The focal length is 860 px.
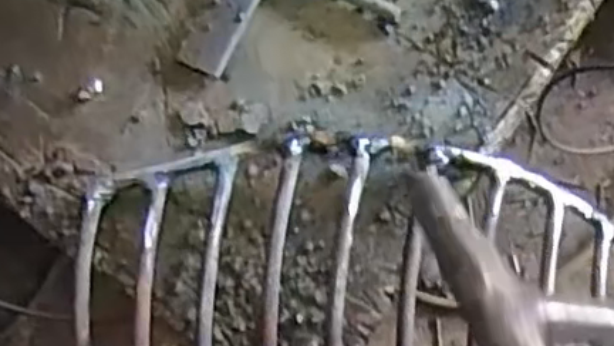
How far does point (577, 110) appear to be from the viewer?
1.142 meters

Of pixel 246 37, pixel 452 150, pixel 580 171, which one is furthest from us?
pixel 580 171

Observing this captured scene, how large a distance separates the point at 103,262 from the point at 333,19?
11.4 centimetres

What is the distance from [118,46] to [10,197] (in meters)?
0.064

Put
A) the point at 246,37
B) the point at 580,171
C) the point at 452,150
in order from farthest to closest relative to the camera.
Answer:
the point at 580,171 > the point at 246,37 > the point at 452,150

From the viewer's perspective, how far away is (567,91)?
3.762 ft

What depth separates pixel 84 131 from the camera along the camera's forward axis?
311mm

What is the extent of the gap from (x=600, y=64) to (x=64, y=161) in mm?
973

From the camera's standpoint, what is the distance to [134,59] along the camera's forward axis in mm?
313

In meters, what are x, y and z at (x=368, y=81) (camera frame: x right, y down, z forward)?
(0.021, -0.031, 0.295)

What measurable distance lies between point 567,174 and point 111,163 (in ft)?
3.067

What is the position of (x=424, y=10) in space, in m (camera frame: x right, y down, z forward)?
(0.040, -0.056, 0.296)

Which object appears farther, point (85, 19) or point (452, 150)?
point (85, 19)

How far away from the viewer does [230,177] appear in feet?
0.944

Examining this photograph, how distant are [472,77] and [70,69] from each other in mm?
143

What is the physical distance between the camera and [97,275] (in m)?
0.296

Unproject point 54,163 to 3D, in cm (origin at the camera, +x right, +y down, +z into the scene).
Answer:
(-8.7, -0.3, 30.9)

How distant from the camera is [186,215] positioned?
29.8 cm

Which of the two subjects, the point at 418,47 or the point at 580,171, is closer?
the point at 418,47

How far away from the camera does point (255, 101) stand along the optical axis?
11.90 inches

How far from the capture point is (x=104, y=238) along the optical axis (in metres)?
0.300

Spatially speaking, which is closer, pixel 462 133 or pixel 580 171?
pixel 462 133

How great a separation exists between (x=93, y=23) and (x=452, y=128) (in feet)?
0.443
